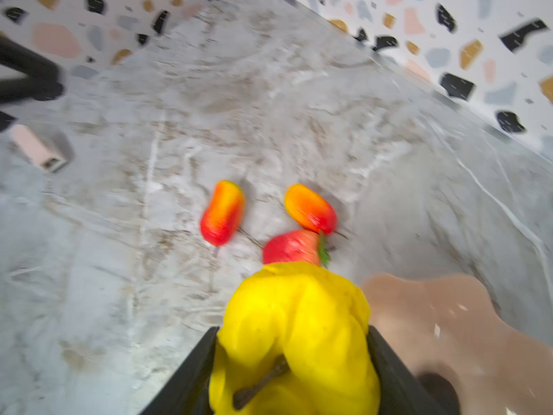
Pick the farther one: the point at x=236, y=241 or the point at x=465, y=315.
Answer:
the point at x=236, y=241
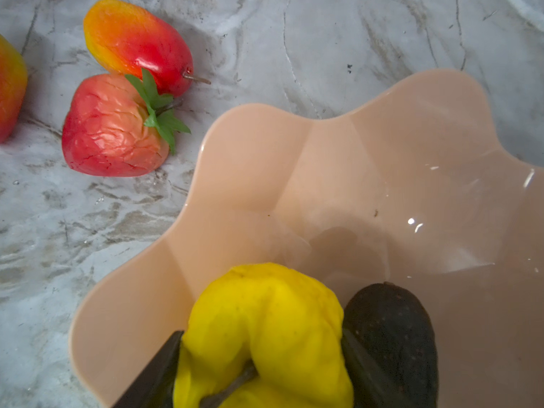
Pick the farther one: the point at x=531, y=375 or the point at x=46, y=113.
Answer:
the point at x=46, y=113
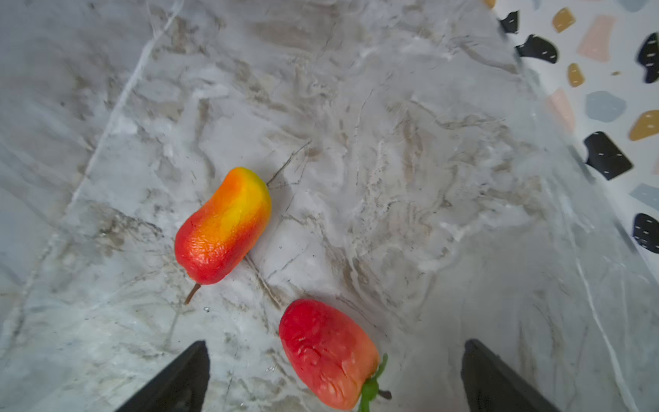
Pick the farther one: the point at x=458, y=334 or the point at x=301, y=305.
Answer:
the point at x=458, y=334
